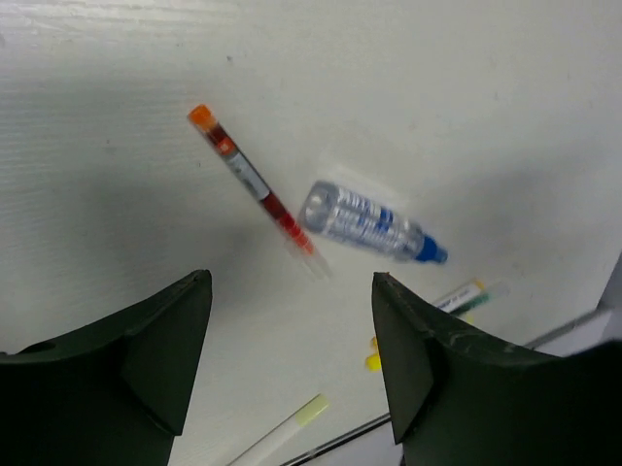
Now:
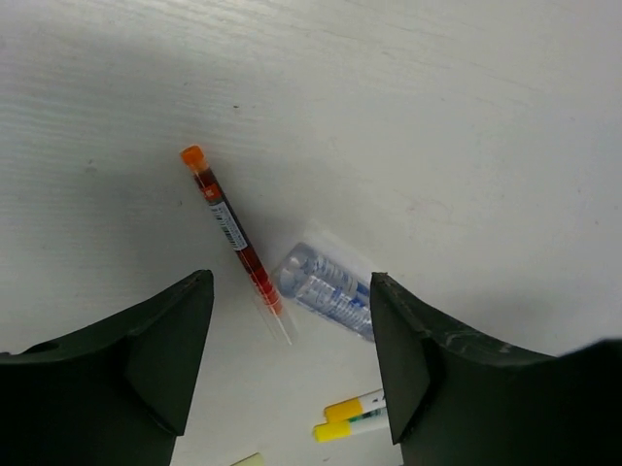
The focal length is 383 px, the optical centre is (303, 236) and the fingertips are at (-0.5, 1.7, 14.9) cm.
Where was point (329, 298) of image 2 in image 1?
[355, 227]
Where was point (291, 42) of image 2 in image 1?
out of view
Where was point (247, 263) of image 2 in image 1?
[272, 210]
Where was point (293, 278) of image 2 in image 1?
[317, 215]
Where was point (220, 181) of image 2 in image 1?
[231, 133]
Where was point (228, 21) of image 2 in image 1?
out of view
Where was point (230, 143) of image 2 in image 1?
[232, 94]
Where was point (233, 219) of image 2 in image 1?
[251, 169]
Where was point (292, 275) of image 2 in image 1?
[315, 213]
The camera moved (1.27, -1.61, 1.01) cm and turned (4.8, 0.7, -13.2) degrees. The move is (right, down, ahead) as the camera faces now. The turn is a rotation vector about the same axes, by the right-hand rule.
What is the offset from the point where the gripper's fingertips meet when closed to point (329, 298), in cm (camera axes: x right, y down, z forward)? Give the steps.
In image 1: (355, 227)
Lens distortion: small
With the camera's turn undone = (355, 227) rotated by (-4.8, -0.7, 13.2) degrees = (347, 270)
Parallax in y = 270 - 298 = -28 px
Pixels from centre = 270 - 236 = 34 px
Depth = (focal length × move down - pixels from centre × move ahead) / parallax = (383 × (-1.61) - 34 × 1.01) / (-28) = (-616.63 - 34.34) / (-28) = -650.97 / (-28) = 23.2 cm
Right of the camera = (x - centre x) × depth / focal length = (329 - 303) × 23.2 / 383 = 1.6 cm
Down from the camera = (y - centre y) × depth / focal length = (298 - 236) × 23.2 / 383 = 3.8 cm
Offset = (right, down, depth) - fingertips = (1.6, 3.8, 23.2) - (-0.5, 1.7, 14.9) = (2.1, 2.1, 8.3) cm
Between the fingers? no
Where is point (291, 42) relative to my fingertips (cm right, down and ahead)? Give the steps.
In image 1: out of view, so can't triangulate
Depth ≈ 17.3 cm
Right of the camera = (x - centre x) × depth / focal length = (291 - 303) × 17.3 / 383 = -0.5 cm
Down from the camera = (y - centre y) × depth / focal length = (42 - 236) × 17.3 / 383 = -8.8 cm
Offset = (right, down, depth) - fingertips = (-0.5, -8.8, 17.3) - (-0.5, 1.7, 14.9) = (0.0, -10.5, 2.4) cm
Between the fingers? no
